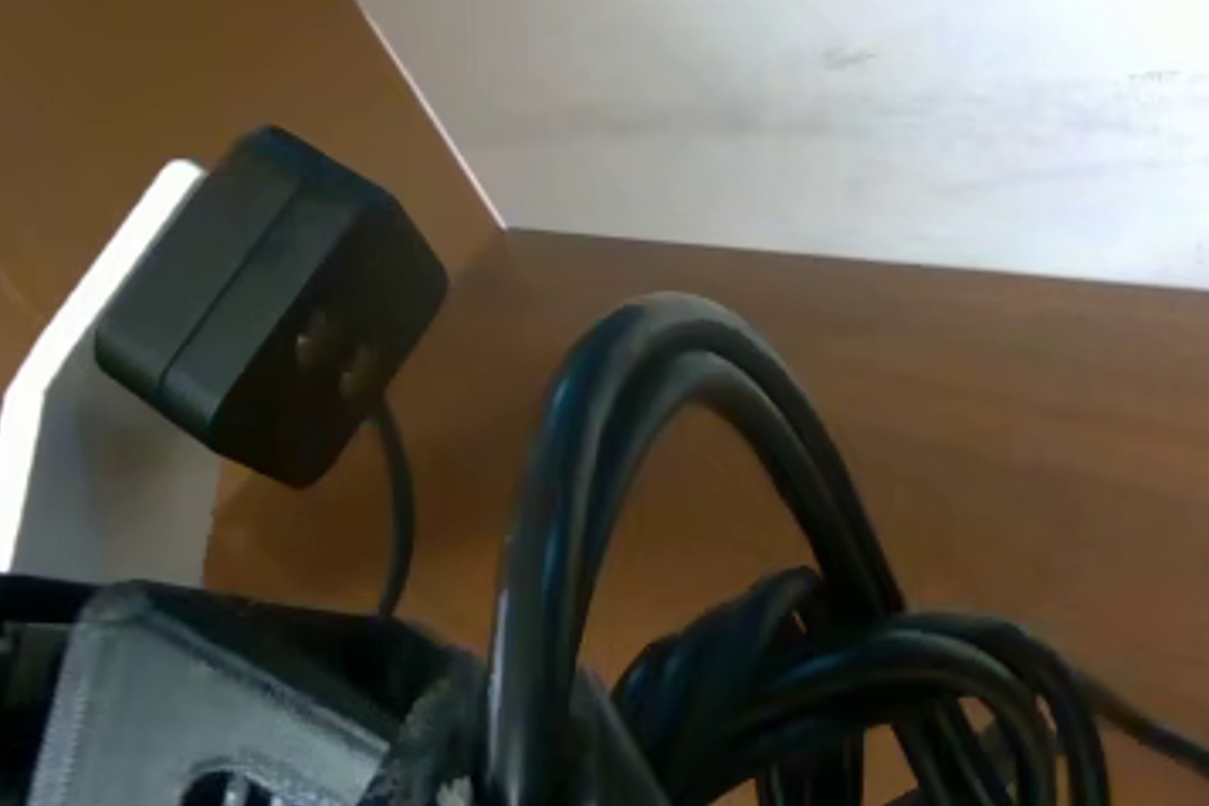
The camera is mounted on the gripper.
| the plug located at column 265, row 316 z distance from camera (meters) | 0.150 |
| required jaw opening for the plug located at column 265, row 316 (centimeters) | 4.2 |
